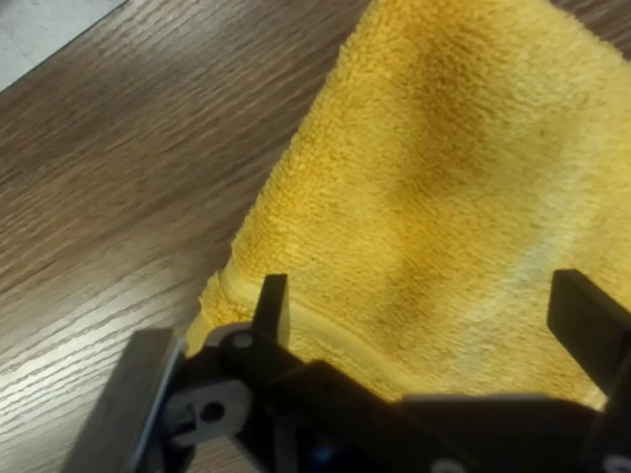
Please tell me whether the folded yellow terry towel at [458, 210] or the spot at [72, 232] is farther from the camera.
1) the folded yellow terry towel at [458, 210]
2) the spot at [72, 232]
2
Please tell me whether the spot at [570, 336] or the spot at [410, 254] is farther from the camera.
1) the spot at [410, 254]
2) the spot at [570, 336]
1
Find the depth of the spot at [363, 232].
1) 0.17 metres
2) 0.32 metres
1
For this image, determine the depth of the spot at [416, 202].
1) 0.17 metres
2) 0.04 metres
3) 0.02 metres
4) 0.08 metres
1
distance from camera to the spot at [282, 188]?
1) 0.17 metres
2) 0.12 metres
1
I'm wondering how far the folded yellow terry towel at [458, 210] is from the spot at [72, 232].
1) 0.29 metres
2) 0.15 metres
2
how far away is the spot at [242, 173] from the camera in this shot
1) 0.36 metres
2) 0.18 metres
2
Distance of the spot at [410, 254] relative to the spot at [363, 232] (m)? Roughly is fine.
0.02 metres
